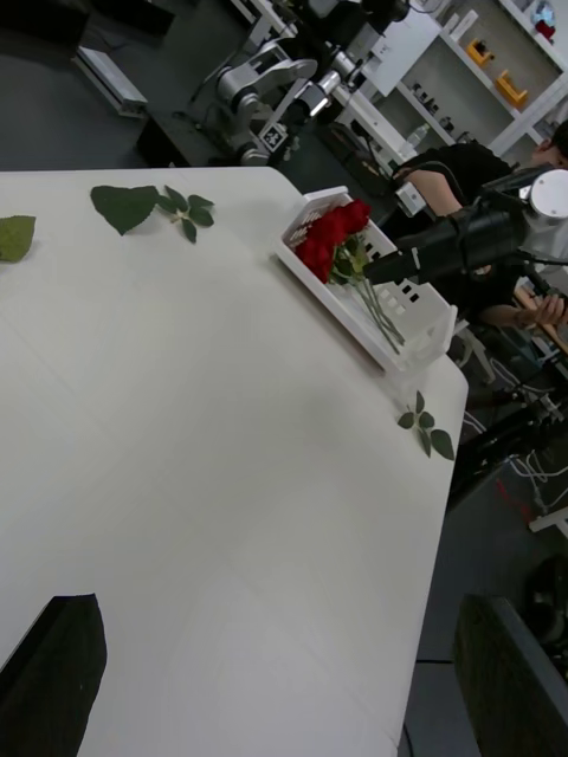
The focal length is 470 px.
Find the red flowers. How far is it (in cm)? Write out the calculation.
Pixel: (333, 238)
Edges: (312, 221), (343, 243)
Span in pixels = sqrt((343 - 312)**2 + (243 - 221)**2) = 38 px
Real span ~ 7.4 cm
Distance = focal length * real span / span in pixels = 470 * 7.4 / 38 = 91.5 cm
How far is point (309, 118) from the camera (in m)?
2.02
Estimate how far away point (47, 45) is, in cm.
231.0
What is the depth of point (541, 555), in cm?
259.4
